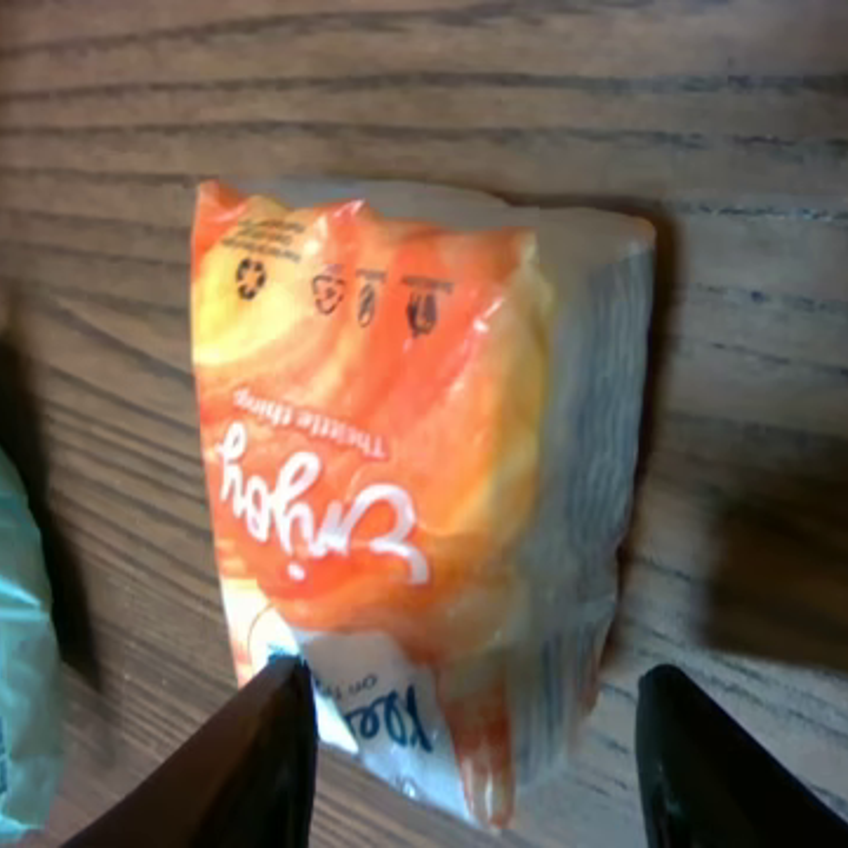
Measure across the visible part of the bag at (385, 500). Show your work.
Actual size: about 5.2 cm
Endpoints: (208, 488), (626, 518)
Size in pixels = sqrt((626 - 208)^2 + (518 - 488)^2) = 419 px
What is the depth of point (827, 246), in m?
0.083
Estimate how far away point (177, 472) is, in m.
0.145
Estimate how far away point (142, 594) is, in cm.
16.1
